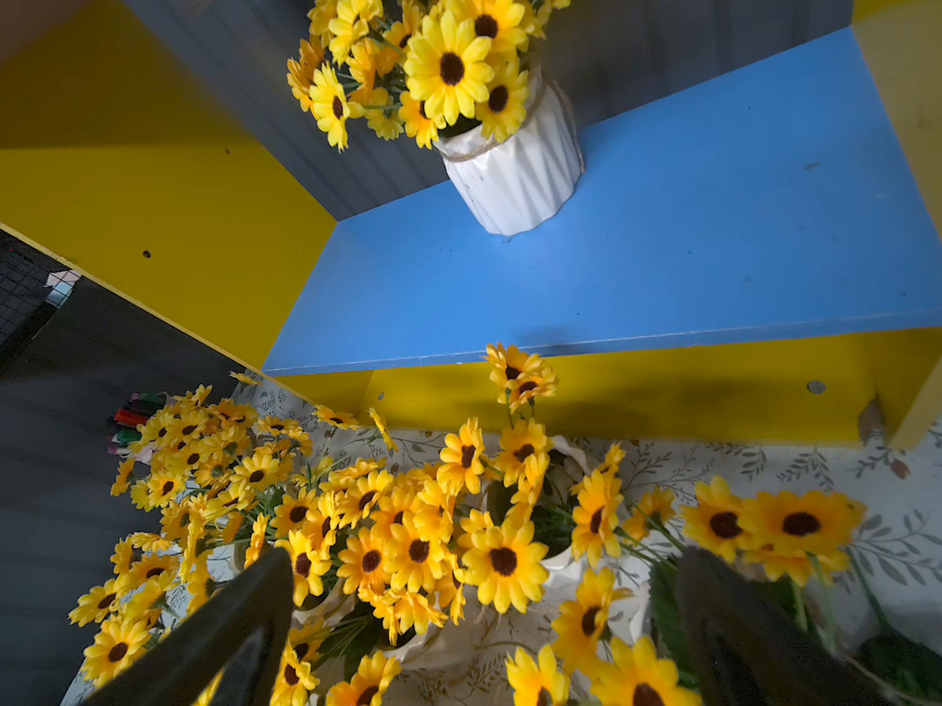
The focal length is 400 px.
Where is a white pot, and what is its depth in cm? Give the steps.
Pixel: (514, 180)
Endpoints: (466, 202), (573, 117)
Size in the image = sqrt((573 - 466)^2 + (202 - 117)^2) = 137 px
Physical size: about 9.2 cm
Distance = focal length * physical size / size in the image = 400 * 9.2 / 137 = 26.9 cm
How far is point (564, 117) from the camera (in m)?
0.273
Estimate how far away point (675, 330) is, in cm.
20.5
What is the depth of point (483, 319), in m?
0.281
